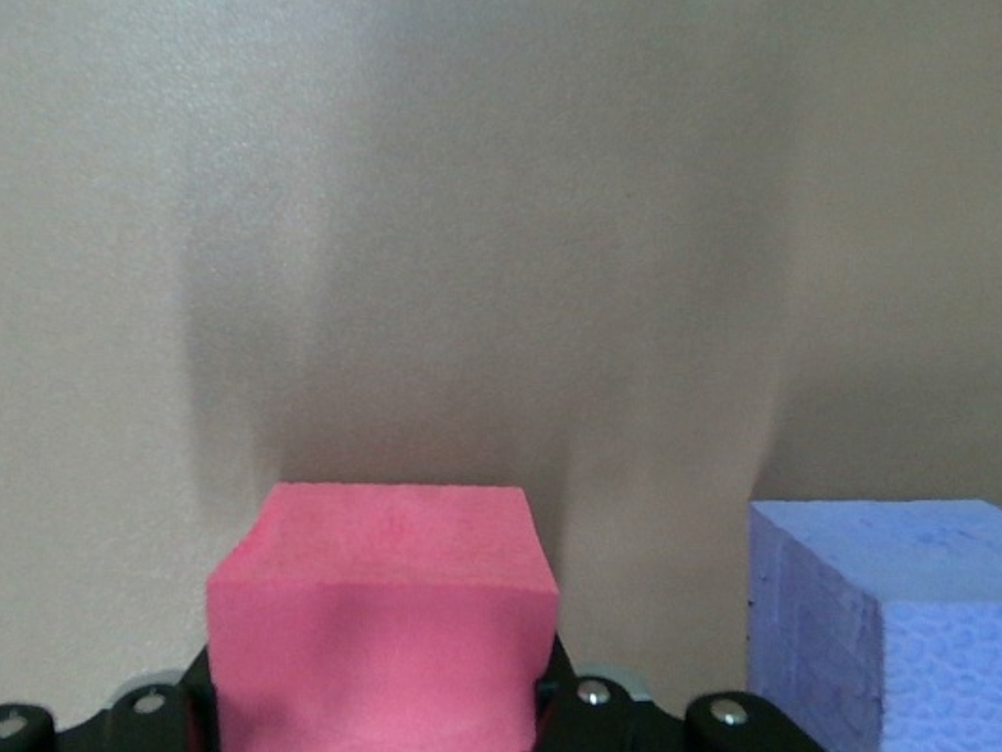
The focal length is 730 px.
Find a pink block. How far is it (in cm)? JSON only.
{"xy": [382, 615], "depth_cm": 11.8}
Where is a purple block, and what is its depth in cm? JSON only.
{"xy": [892, 621], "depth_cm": 12.6}
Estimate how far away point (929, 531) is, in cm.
16.3
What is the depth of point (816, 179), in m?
0.18
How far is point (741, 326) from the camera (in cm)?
18.1
